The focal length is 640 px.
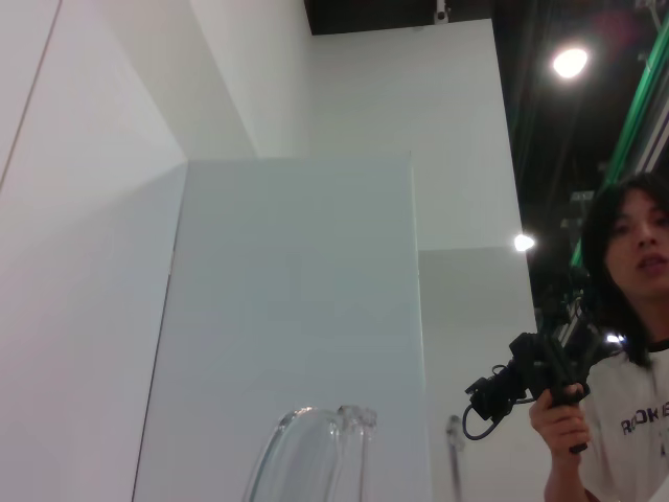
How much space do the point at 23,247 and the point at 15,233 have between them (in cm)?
1.8

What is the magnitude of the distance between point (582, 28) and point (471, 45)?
1.650m

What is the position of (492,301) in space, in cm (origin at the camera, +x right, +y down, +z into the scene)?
(55.0, 15.7, 212.7)

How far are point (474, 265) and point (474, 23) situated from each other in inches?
47.44

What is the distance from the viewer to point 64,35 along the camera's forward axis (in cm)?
76.9

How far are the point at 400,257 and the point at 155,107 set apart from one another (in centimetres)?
46.5

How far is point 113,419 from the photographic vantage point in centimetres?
82.3

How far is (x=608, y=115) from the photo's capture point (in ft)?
14.708

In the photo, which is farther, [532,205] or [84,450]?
[532,205]

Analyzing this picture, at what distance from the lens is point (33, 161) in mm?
690

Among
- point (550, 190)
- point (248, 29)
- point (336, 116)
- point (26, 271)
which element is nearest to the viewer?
point (26, 271)

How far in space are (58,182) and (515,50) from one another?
157.62 inches

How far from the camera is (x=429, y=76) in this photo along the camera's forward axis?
267.0cm

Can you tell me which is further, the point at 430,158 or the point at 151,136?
the point at 430,158

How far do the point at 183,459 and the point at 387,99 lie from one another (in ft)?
6.683

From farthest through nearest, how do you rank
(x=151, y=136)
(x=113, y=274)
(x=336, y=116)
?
(x=336, y=116) → (x=151, y=136) → (x=113, y=274)

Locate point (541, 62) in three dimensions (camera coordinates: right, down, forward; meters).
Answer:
(1.415, -1.273, 4.244)

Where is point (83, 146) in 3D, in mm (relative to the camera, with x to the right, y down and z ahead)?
(-303, -134, 795)

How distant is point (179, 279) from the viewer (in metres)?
1.030

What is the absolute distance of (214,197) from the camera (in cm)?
110.5

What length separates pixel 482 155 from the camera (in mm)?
2429

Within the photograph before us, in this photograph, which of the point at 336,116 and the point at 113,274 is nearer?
the point at 113,274

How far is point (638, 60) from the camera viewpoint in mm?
4031
